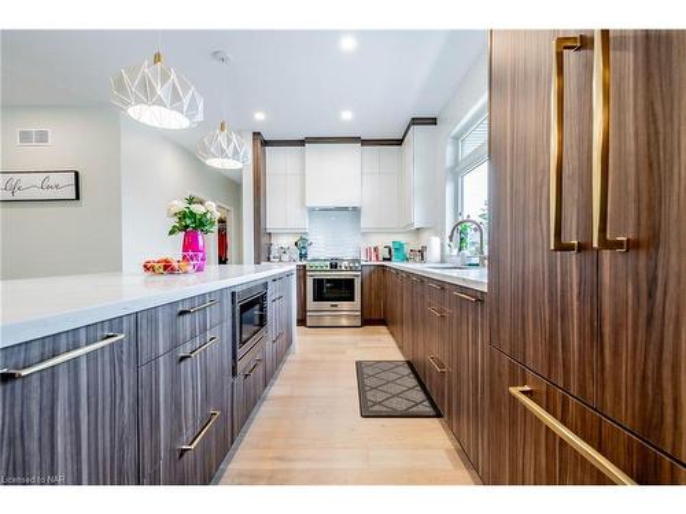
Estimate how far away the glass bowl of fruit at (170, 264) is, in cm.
176.8
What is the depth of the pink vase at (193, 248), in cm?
209.8
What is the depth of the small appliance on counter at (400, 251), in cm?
484.8
